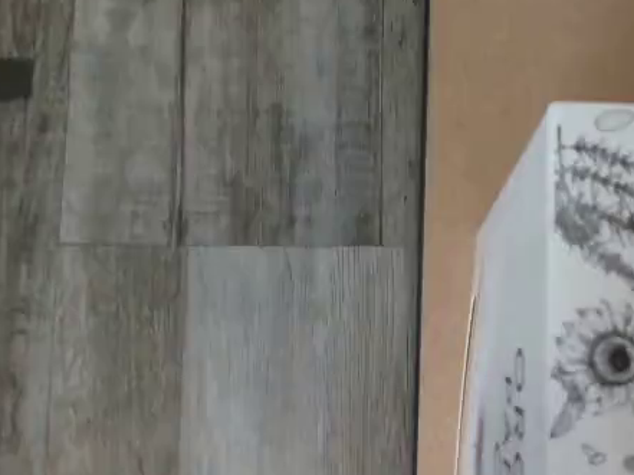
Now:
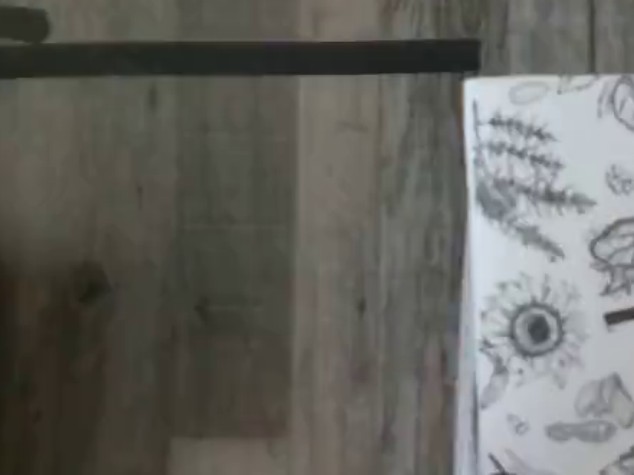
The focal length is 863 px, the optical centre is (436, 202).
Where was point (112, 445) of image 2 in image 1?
out of view
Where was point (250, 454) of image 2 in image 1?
out of view
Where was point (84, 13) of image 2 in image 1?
out of view
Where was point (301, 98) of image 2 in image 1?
out of view
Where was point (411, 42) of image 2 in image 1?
out of view
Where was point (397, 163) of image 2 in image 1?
out of view
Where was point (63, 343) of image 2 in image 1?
out of view
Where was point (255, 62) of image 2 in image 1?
out of view
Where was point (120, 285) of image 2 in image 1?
out of view
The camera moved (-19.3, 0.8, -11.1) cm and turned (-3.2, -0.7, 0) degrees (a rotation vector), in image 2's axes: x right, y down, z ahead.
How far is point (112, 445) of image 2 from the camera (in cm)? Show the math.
Same point in image 1: out of view, so can't triangulate
Depth ≈ 46.7 cm
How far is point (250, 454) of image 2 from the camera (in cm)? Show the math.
Same point in image 1: out of view, so can't triangulate
Depth ≈ 46.7 cm
